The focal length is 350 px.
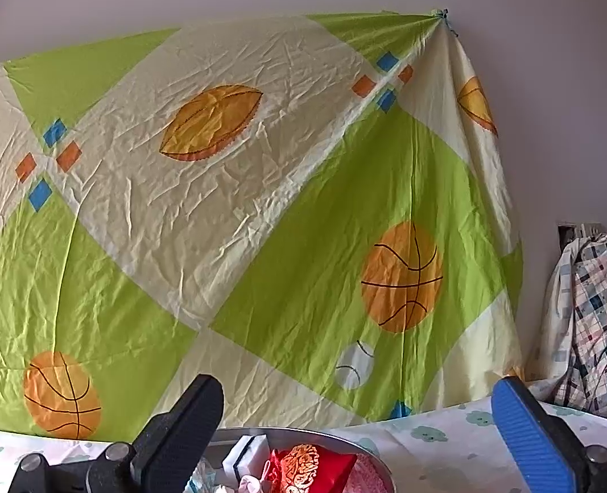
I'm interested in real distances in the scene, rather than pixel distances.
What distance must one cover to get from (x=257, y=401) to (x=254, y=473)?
20.0cm

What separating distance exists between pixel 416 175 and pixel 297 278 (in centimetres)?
24.3

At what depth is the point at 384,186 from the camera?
0.521 meters

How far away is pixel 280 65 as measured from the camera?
0.507 metres

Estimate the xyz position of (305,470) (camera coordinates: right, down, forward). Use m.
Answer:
(-0.003, 0.155, 0.208)

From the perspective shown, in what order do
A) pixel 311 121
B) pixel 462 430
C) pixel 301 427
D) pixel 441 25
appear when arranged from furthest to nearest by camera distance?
pixel 441 25 > pixel 311 121 > pixel 301 427 > pixel 462 430

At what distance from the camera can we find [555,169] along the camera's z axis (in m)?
0.600

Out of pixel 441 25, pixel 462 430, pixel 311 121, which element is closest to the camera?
pixel 462 430

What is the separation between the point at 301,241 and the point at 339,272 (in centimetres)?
7.0

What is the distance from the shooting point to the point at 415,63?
0.552 m

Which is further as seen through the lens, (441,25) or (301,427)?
(441,25)

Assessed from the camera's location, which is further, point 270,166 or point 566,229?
point 566,229

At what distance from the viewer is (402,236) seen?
50.3 cm

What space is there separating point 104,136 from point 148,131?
7.4 cm

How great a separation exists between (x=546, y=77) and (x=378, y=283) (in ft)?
2.221

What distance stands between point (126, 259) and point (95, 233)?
6.2 centimetres

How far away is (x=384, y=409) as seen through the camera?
0.474m

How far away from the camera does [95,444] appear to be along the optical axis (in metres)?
0.394

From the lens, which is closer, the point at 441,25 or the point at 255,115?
the point at 255,115

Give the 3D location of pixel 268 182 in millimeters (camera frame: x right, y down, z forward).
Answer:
(-50, -89, 481)

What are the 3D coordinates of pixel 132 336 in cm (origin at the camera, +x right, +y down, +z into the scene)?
(-23.4, 11.3, 42.1)

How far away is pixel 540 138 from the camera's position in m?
0.599

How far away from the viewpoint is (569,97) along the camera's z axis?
24.86 inches
